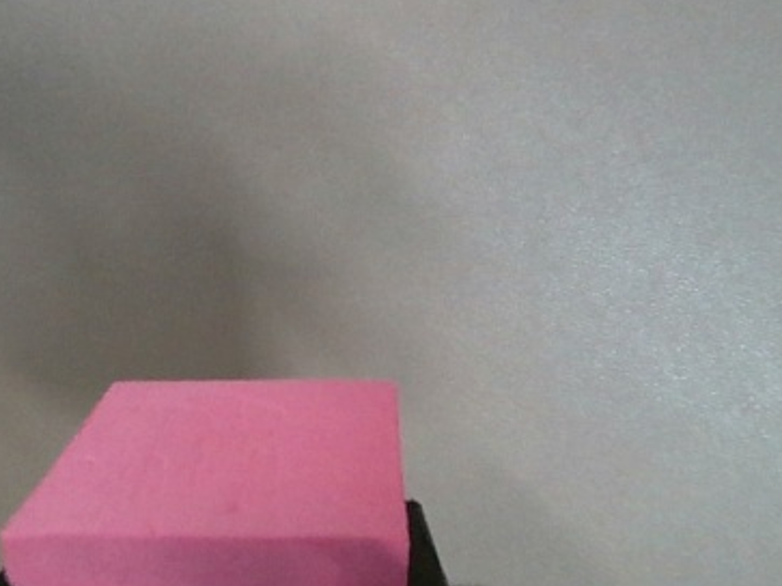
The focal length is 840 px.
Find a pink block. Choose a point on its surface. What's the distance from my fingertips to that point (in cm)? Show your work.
Where the fingertips would meet: pixel (234, 535), depth ≈ 16.4 cm
Pink block: pixel (205, 556), depth ≈ 11.2 cm
Forward = object depth − fingertip depth = 11.2 − 16.4 = -5.2 cm
Right of the fingertips ≈ 0.0 cm
Down from the fingertips ≈ -1.6 cm
Distance = √(forward² + right² + down²) = √((-5.2)² + 0.0² + (-1.6)²) = 5.4 cm
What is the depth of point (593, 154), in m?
0.247
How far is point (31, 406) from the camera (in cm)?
27.7
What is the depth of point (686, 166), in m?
0.245
